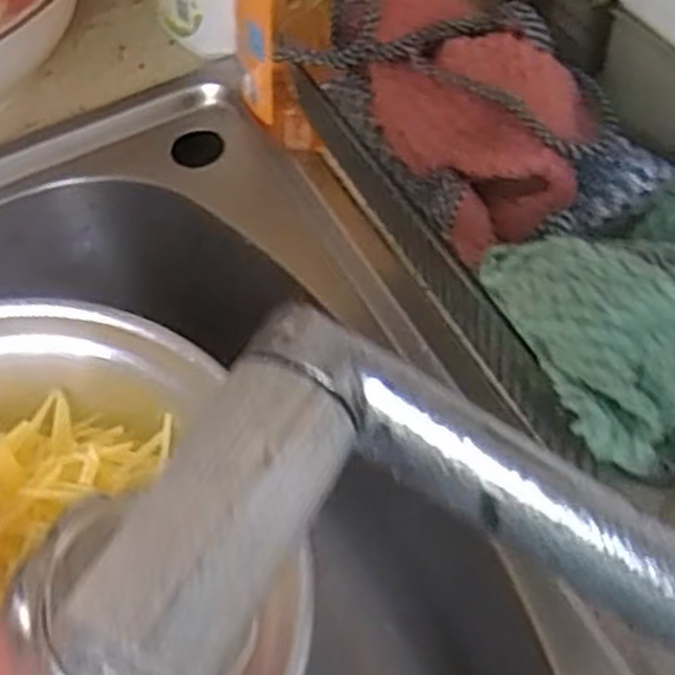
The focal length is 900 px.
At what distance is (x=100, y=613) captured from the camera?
0.170 metres

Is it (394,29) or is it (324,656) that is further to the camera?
(324,656)

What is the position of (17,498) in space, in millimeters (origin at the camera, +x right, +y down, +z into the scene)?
(-150, 73, 429)

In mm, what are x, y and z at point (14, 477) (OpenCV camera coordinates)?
(-154, 65, 436)

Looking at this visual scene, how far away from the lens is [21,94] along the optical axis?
52.5cm

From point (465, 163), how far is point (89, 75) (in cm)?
32.2

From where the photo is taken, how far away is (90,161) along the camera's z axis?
0.507 m

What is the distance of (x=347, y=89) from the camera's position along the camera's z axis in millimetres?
378

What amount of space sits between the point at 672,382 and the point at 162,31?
1.408 feet

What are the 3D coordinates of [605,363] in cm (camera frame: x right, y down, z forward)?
(7.1, 0.6, 24.5)

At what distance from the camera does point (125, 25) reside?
0.568 meters

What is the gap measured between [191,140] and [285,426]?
15.04 inches

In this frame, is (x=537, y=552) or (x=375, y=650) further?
(x=375, y=650)

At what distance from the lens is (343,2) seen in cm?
35.2

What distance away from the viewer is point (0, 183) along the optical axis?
498 mm

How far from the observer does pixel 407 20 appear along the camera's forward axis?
0.357 meters

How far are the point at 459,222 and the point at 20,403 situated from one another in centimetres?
25.9

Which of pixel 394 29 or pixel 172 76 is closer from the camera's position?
pixel 394 29

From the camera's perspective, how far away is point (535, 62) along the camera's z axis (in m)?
0.304

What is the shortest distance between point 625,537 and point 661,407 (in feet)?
0.298

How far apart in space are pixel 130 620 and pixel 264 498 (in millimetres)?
33

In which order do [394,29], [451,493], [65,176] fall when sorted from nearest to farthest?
[451,493]
[394,29]
[65,176]

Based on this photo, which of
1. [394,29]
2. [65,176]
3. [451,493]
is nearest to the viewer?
[451,493]
